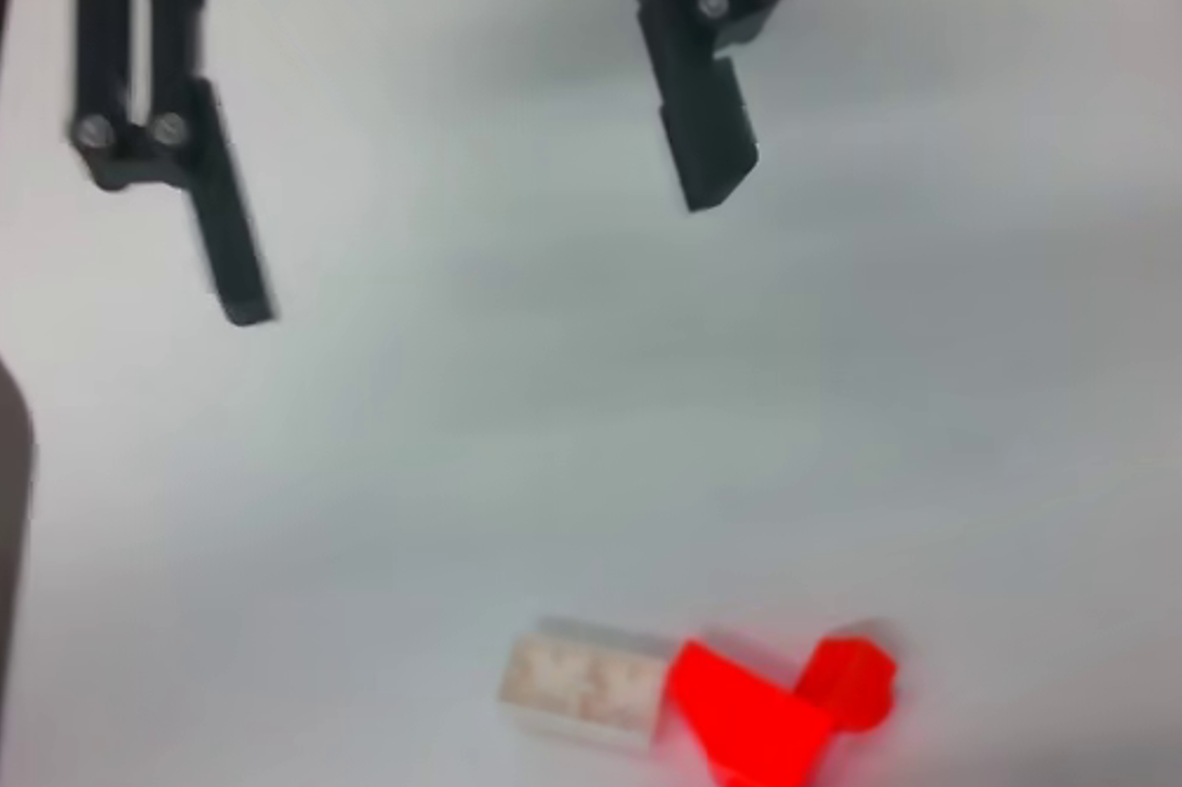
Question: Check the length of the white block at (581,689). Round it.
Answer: Roughly 3 centimetres.

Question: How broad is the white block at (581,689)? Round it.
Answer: Roughly 2 centimetres.

